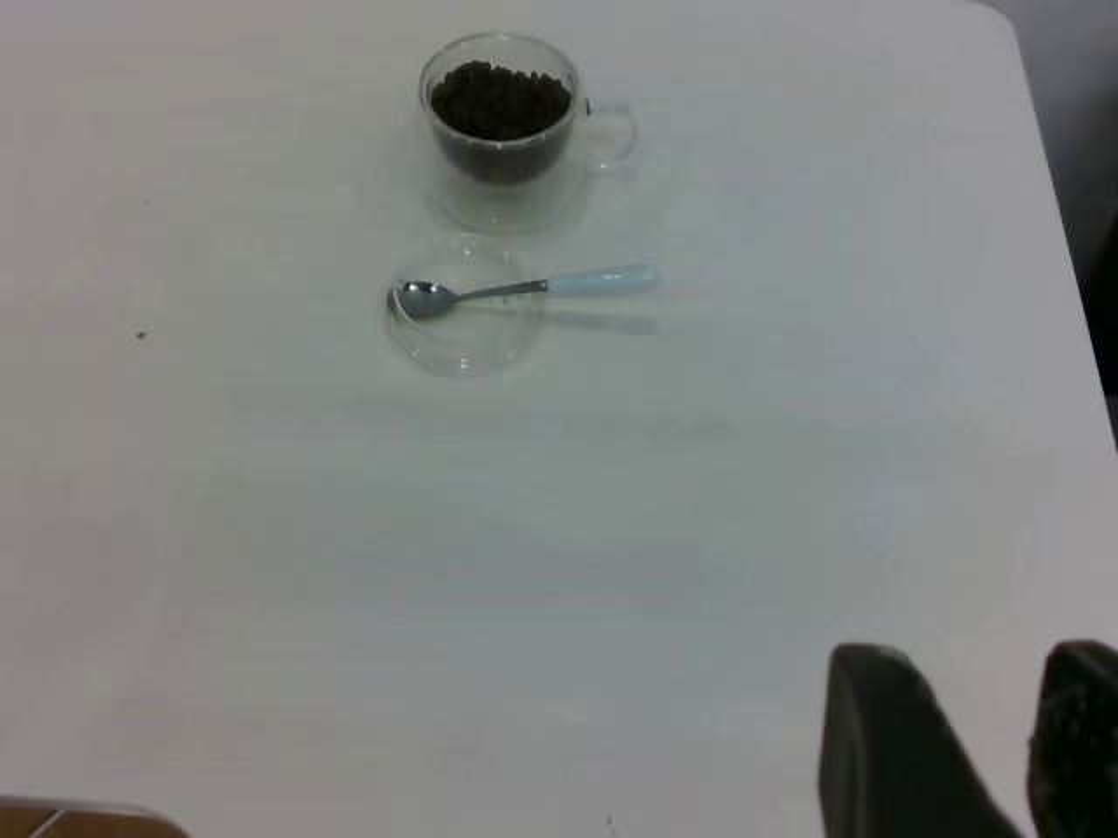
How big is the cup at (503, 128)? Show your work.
Physical span ≈ 11.2 cm
Edge pixels: (432, 58), (572, 197)
Span in the image = √((572 - 432)² + (197 - 58)²) = 197 px
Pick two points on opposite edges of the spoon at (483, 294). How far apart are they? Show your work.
Physical span ≈ 15.1 cm
Edge pixels: (388, 302), (658, 282)
Span in the image = √((658 - 388)² + (302 - 282)²) = 271 px
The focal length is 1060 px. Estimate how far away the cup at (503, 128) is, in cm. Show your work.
Depth = focal length × physical span / span in the image = 1060 × 11.2 / 197 = 60.3 cm
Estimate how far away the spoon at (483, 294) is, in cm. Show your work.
Depth = focal length × physical span / span in the image = 1060 × 15.1 / 271 = 59.1 cm
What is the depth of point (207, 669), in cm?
47.9
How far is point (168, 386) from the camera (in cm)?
55.3
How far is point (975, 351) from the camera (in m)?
0.578
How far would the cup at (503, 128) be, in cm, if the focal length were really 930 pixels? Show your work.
Depth = focal length × physical span / span in the image = 930 × 11.2 / 197 = 52.9 cm
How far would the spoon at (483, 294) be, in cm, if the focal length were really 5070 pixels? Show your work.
Depth = focal length × physical span / span in the image = 5070 × 15.1 / 271 = 282.5 cm
